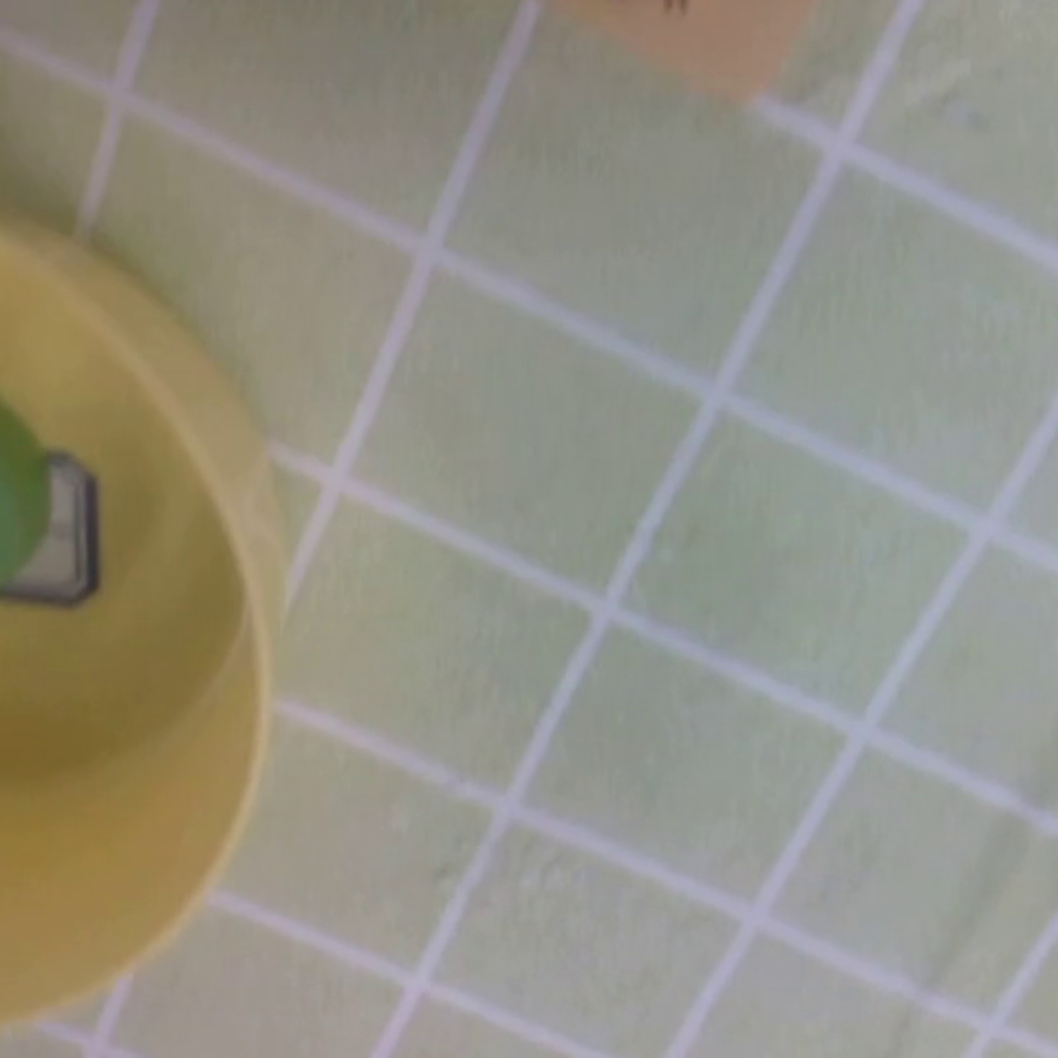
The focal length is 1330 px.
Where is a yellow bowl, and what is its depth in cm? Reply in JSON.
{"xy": [120, 704], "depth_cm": 23.1}
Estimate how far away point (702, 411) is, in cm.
21.6
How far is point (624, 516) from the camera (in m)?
0.222
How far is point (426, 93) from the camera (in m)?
0.204
